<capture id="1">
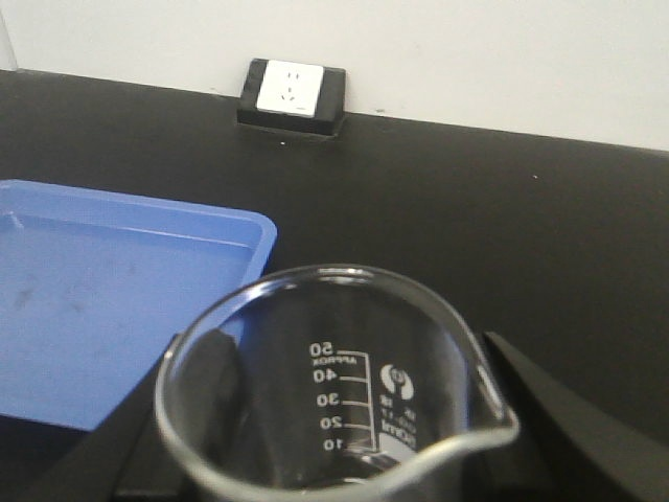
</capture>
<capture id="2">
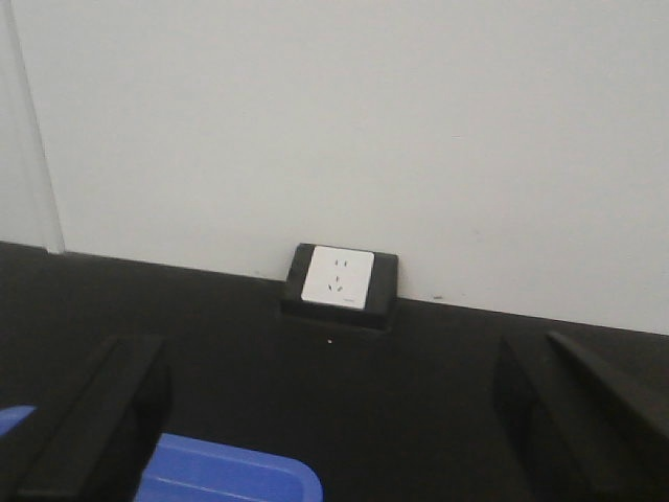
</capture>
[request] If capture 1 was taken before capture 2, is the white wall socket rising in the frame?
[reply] no
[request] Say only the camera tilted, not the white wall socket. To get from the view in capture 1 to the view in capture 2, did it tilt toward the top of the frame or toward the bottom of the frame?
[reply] toward the top of the frame
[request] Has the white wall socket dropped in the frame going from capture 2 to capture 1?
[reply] no
